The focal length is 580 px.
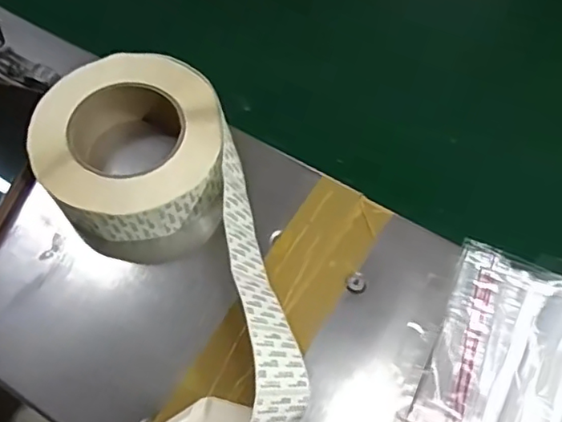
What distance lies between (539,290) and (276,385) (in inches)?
6.81

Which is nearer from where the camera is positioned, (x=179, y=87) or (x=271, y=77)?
(x=179, y=87)

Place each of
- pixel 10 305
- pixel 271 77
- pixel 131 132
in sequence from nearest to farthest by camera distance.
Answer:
pixel 10 305 < pixel 131 132 < pixel 271 77

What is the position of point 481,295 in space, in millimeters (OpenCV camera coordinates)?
(123, 52, 358)

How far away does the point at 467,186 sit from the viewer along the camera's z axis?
0.579 m

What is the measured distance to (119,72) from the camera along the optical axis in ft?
1.391

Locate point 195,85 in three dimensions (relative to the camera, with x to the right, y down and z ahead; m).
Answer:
(-0.061, -0.089, 0.417)

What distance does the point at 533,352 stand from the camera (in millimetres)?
346

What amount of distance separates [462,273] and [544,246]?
22.6 cm

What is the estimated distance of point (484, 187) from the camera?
1.873 ft

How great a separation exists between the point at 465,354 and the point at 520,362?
32 millimetres

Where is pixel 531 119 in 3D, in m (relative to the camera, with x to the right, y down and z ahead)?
(0.274, -0.100, 0.643)

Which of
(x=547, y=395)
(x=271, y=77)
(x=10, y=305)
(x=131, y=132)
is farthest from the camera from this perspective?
(x=271, y=77)

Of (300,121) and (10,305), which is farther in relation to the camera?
(300,121)

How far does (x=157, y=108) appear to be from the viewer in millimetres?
460

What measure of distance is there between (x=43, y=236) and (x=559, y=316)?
35.1 cm

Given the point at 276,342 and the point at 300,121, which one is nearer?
the point at 276,342

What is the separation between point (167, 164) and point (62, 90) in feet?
0.324

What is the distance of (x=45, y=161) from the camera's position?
39.8cm

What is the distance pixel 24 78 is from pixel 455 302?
1.228 ft

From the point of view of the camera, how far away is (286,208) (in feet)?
1.390

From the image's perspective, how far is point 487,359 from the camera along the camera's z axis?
34.8 cm

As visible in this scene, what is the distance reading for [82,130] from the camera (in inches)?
16.99
